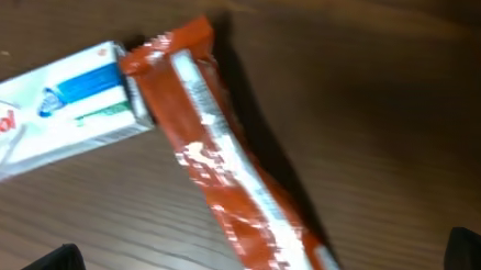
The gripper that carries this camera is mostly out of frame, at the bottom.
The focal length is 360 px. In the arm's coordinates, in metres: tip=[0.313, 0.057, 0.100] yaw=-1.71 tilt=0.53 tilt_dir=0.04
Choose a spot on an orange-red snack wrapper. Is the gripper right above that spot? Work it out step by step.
Orange-red snack wrapper: at (237, 181)
Where the gripper would land: (274, 220)
Error right in the image ≈ -0.019 m
Error up in the image ≈ 0.021 m
Image right, in the arm's axes = (cos(yaw), sin(yaw)) = (cos(-1.71), sin(-1.71)) = (-0.139, -0.990)
Image up, in the arm's axes = (-sin(yaw), cos(yaw)) = (0.990, -0.139)
Move = error right × image right + error up × image up = -0.019 × (-0.139, -0.990) + 0.021 × (0.990, -0.139) = (0.023, 0.016) m
Goal = tip + move = (0.313, 0.057) + (0.023, 0.016) = (0.336, 0.073) m
Distance to move = √(0.023² + 0.016²) = 0.028 m
Lined up (within 0.02 m)? 0.028 ≥ 0.02, so no
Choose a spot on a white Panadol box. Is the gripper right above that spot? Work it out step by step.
White Panadol box: at (33, 133)
Where the gripper would land: (274, 220)
Error right in the image ≈ -0.135 m
Error up in the image ≈ 0.045 m
Image right, in the arm's axes = (cos(yaw), sin(yaw)) = (cos(-1.71), sin(-1.71)) = (-0.139, -0.990)
Image up, in the arm's axes = (-sin(yaw), cos(yaw)) = (0.990, -0.139)
Move = error right × image right + error up × image up = -0.135 × (-0.139, -0.990) + 0.045 × (0.990, -0.139) = (0.063, 0.127) m
Goal = tip + move = (0.313, 0.057) + (0.063, 0.127) = (0.376, 0.184) m
Distance to move = √(0.063² + 0.127²) = 0.142 m
Lined up (within 0.02 m)? 0.142 ≥ 0.02, so no
